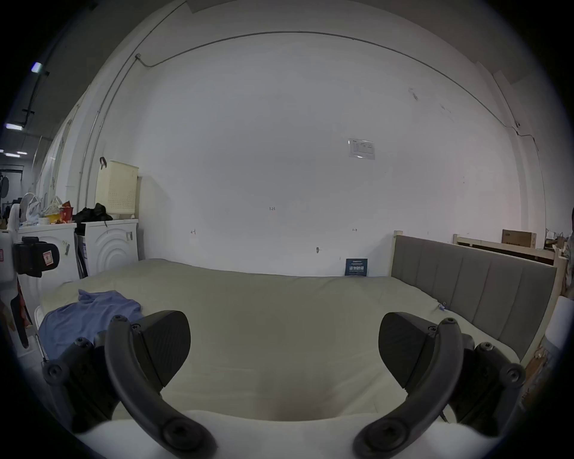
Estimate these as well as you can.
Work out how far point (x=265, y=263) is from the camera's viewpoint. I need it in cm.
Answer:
Roughly 120.9 cm.
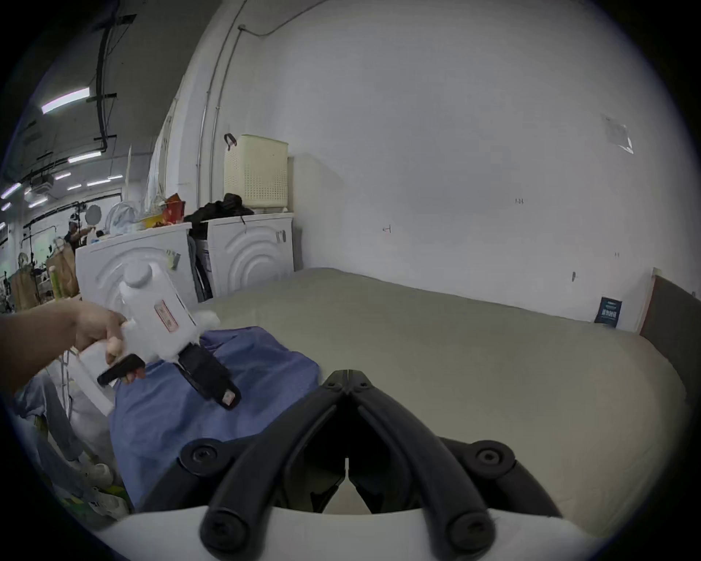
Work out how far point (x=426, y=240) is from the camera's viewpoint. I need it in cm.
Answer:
Roughly 93.7 cm.
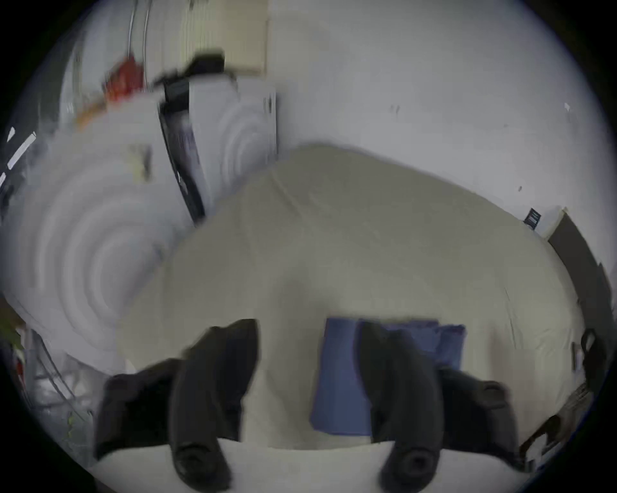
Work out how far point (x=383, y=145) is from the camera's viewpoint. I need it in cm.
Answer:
Roughly 82.9 cm.
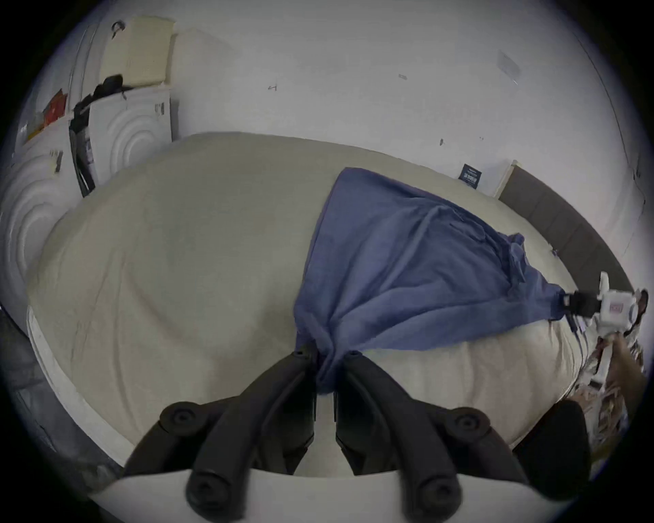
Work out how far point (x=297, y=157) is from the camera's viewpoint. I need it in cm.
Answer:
Roughly 54.2 cm.
